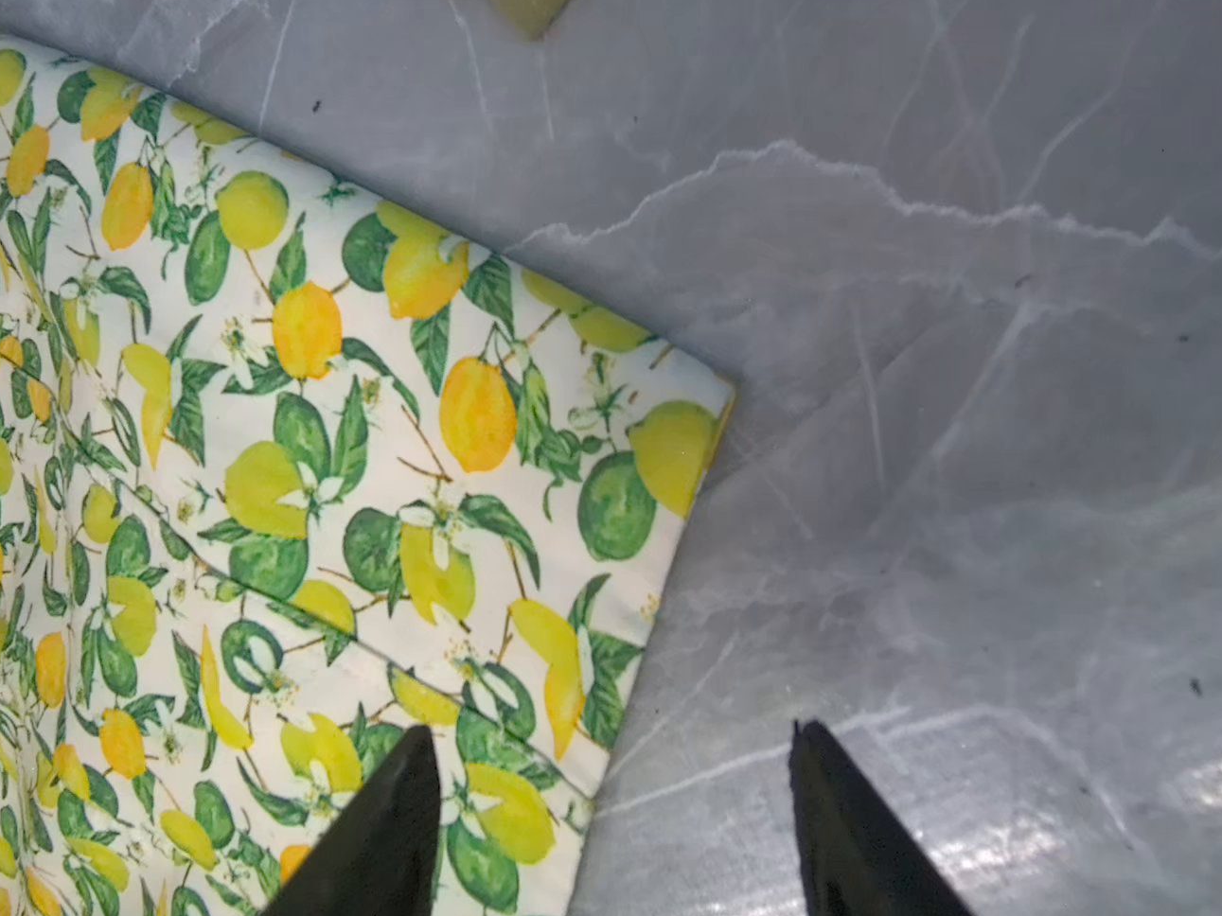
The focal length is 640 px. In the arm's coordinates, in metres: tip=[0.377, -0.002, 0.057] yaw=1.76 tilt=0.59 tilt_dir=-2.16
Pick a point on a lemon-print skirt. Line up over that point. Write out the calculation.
Lemon-print skirt: at (298, 484)
Going straight down, the gripper lands at: (714, 637)
Offset right in the image ~ -0.108 m
Offset up in the image ~ 0.025 m
Image right, in the arm's axes = (cos(yaw), sin(yaw)) = (cos(1.76), sin(1.76)) = (-0.188, 0.982)
Image up, in the arm's axes = (-sin(yaw), cos(yaw)) = (-0.982, -0.188)
Move = offset right * image right + offset up * image up = -0.108 * (-0.188, 0.982) + 0.025 * (-0.982, -0.188) = (-0.004, -0.111) m
Target = tip + move = (0.377, -0.002) + (-0.004, -0.111) = (0.373, -0.113) m
Length of the move = sqrt((-0.004)**2 + (-0.111)**2) = 0.111 m
Lined up to begin with (within 0.02 m)? 0.111 >= 0.02, so no
